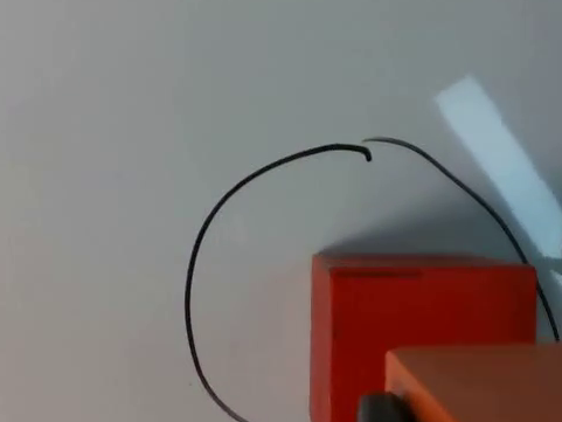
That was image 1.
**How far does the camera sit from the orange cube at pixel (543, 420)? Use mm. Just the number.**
94

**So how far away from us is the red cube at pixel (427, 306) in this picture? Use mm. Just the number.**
171

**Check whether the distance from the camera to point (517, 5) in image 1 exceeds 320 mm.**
no

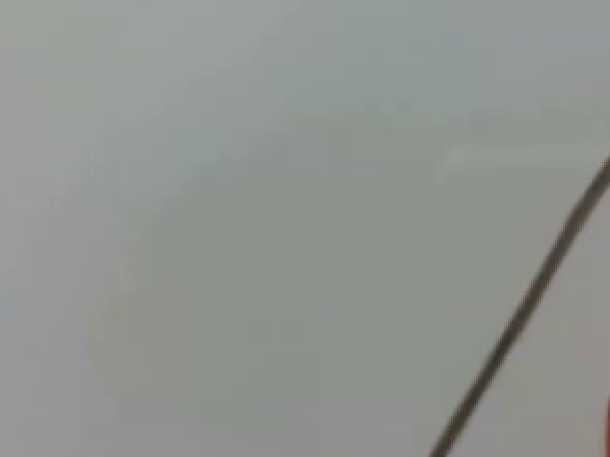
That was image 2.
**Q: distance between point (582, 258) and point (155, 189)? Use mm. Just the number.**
45

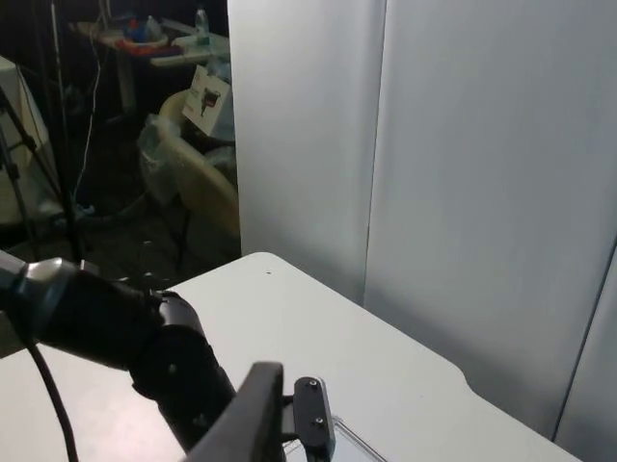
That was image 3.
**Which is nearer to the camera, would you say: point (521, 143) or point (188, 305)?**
point (188, 305)

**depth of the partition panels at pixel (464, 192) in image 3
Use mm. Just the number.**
845

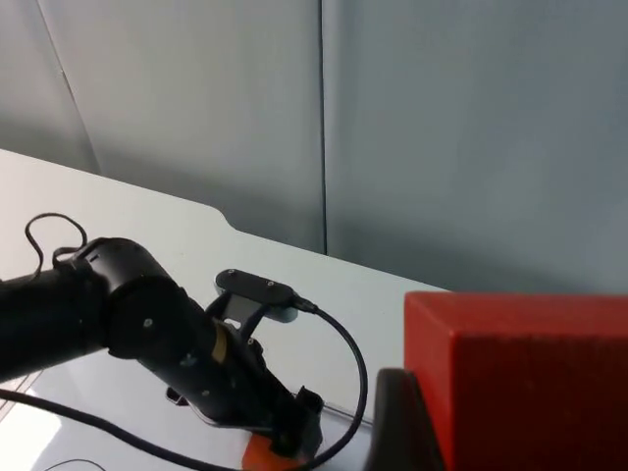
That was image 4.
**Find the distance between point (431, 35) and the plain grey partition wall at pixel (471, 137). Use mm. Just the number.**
118

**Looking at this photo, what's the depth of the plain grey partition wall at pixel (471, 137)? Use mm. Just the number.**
636

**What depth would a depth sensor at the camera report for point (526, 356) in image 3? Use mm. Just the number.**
859

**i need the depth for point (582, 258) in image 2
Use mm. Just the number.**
127

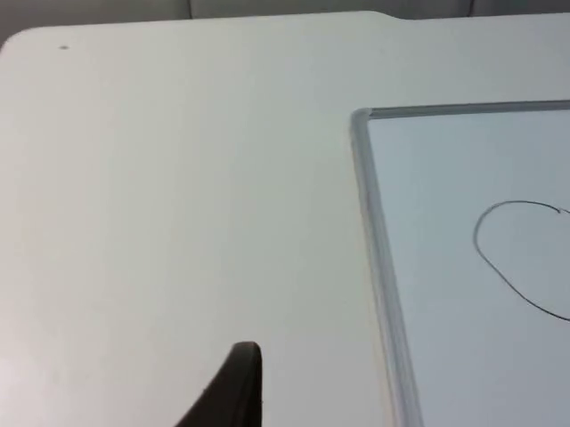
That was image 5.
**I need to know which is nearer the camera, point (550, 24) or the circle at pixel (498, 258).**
circle at pixel (498, 258)

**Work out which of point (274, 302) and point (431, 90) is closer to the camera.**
point (274, 302)

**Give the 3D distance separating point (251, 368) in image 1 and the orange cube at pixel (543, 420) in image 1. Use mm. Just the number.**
140

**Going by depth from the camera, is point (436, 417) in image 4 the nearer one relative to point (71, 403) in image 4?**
yes

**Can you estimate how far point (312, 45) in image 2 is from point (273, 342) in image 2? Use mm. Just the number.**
31

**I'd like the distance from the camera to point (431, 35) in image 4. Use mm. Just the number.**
575

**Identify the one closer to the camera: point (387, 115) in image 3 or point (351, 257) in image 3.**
point (387, 115) in image 3

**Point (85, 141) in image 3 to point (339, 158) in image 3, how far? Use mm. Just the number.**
2489

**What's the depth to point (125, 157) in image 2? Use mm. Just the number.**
132

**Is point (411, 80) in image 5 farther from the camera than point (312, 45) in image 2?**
yes

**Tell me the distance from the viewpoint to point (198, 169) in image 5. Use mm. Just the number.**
542

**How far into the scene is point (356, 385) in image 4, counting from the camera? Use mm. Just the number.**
643

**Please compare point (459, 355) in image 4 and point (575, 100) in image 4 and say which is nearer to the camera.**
point (459, 355) in image 4

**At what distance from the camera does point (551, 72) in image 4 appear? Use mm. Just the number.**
551

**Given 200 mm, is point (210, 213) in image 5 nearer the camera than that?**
no

